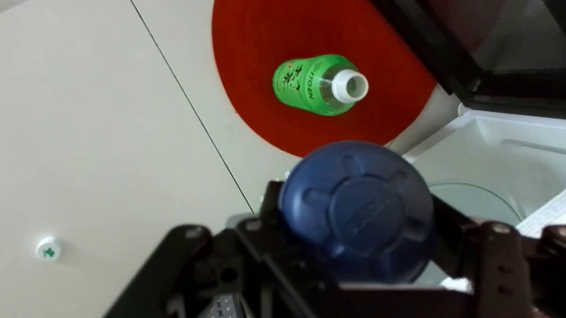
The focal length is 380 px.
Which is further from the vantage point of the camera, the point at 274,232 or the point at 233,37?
the point at 233,37

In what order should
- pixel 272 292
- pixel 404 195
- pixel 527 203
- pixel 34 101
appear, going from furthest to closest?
pixel 527 203 > pixel 34 101 > pixel 404 195 > pixel 272 292

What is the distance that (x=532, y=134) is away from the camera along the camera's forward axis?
502 millimetres

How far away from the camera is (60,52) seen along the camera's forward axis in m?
0.467

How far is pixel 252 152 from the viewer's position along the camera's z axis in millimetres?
552

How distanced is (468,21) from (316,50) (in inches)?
7.75

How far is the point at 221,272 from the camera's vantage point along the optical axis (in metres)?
0.113

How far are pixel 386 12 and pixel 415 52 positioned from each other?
0.075 m

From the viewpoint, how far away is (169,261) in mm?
102

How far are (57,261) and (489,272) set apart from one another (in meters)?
0.565

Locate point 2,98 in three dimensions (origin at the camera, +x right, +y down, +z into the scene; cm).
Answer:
(-34.7, -7.5, 46.2)

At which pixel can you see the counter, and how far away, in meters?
[75, 144], 0.491 meters

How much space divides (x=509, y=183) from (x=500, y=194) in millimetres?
22

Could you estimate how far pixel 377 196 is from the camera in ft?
0.427

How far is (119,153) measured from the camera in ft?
1.663

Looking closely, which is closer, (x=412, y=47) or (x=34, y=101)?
(x=34, y=101)

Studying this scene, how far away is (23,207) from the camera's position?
1.611 feet

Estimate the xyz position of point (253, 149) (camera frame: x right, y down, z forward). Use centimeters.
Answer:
(-4.4, -1.4, 55.2)
